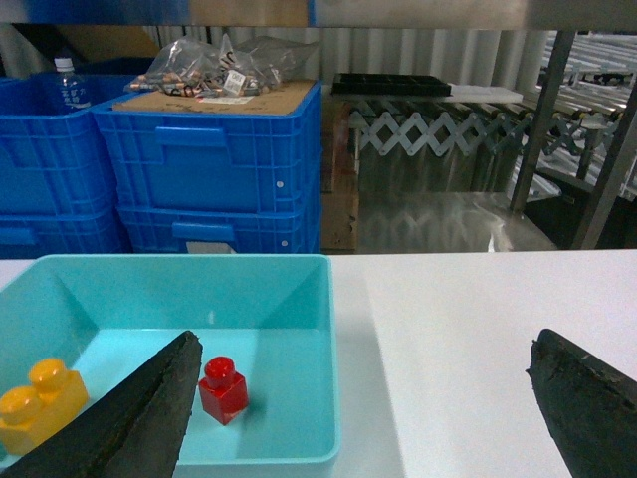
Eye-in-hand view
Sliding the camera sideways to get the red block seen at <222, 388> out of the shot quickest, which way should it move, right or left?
Right
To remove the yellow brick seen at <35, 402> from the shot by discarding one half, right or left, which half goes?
Left
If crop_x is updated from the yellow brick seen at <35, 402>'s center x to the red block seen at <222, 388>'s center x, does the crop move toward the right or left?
Right
